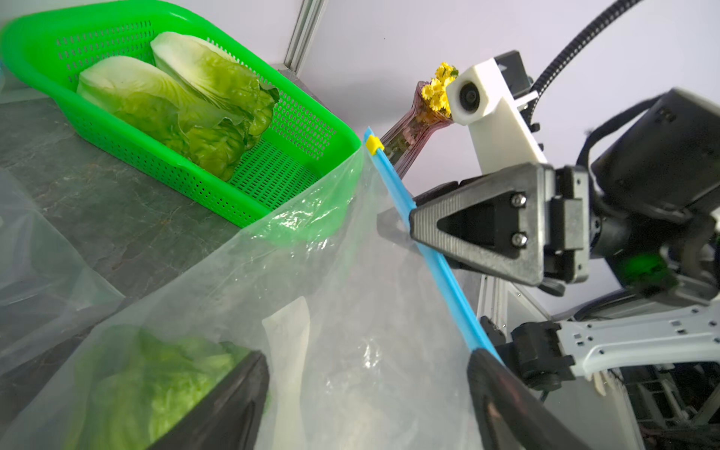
The gap from the gripper tips to the yellow slider at pixel (372, 144) is around 5.1 in.
In the gripper's forward direction, the gap from the tips to the blue zip strip at pixel (448, 281) measures 1.6 in.
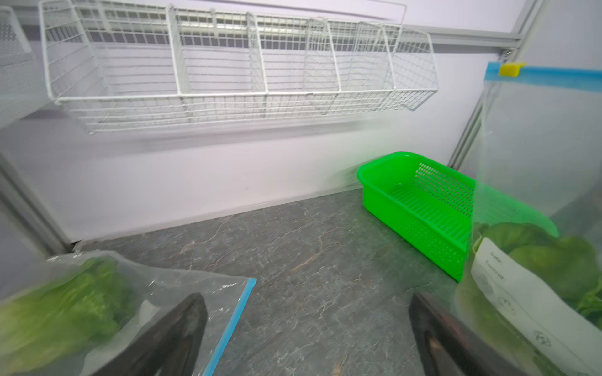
The gap from the gripper tips to the cabbage at pixel (66, 310) is around 14.7 in.
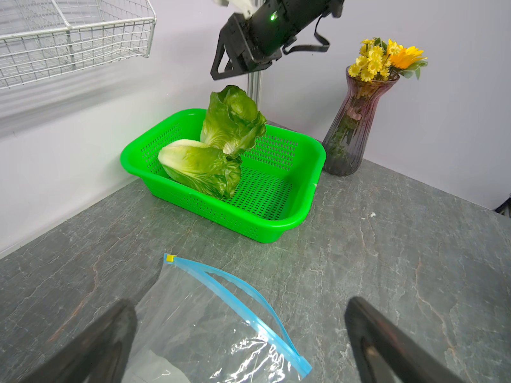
The gap from the gripper tips to the zip-top bag at pixel (192, 332) is around 10.1 in.
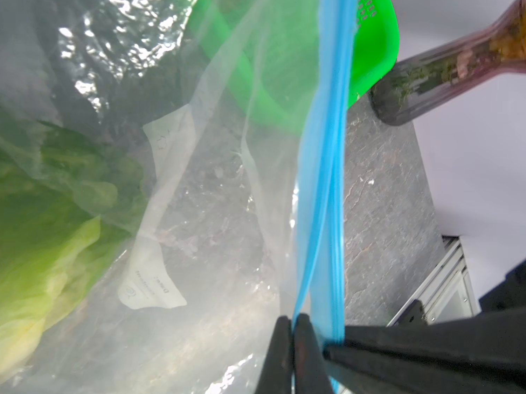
The gap from the gripper tips to the chinese cabbages at pixel (20, 261) is around 8.9 in.
